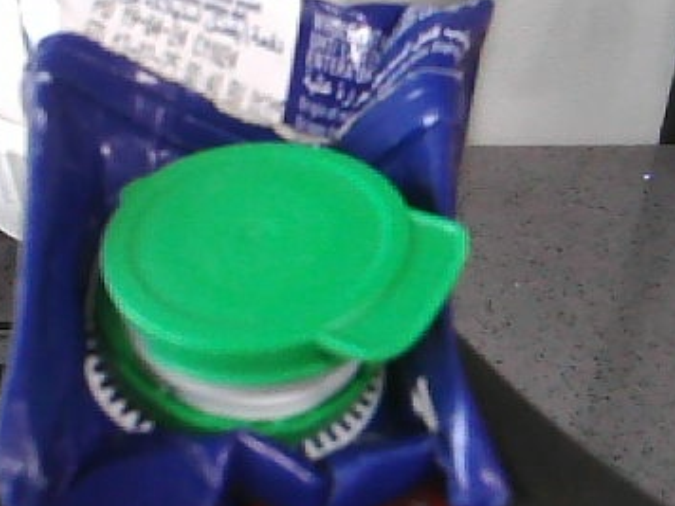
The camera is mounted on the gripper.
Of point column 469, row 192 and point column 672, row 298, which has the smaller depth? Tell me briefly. Point column 672, row 298 is the nearer one.
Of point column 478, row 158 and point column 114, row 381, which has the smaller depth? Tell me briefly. Point column 114, row 381 is the nearer one.
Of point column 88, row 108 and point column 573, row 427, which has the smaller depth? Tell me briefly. Point column 88, row 108 is the nearer one.
